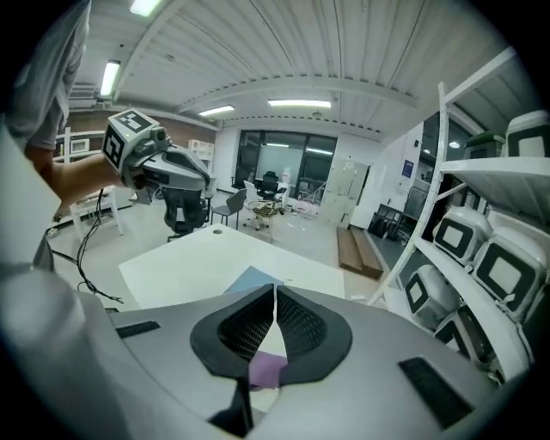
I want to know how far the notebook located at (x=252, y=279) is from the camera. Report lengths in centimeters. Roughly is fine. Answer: Around 44 centimeters.
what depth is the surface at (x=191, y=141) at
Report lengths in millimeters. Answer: Around 3551 millimeters.
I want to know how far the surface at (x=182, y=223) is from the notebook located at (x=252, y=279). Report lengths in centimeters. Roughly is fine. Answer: Around 134 centimeters.
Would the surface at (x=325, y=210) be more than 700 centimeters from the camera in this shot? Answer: Nope.
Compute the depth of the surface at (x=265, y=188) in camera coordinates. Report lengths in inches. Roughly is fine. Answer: Around 164 inches.
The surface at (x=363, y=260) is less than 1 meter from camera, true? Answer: Nope.
